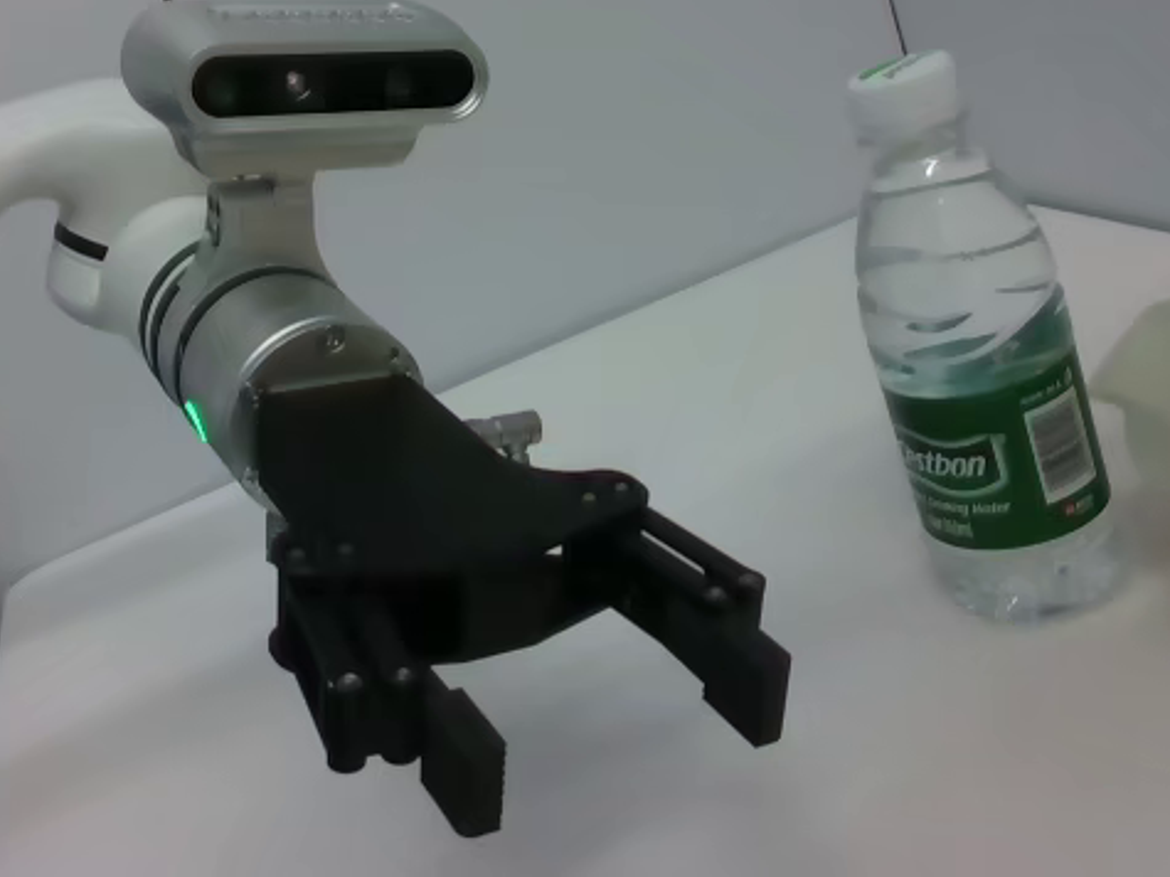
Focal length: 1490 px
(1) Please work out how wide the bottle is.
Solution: 5.7 cm.
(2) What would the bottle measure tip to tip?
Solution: 17.9 cm.
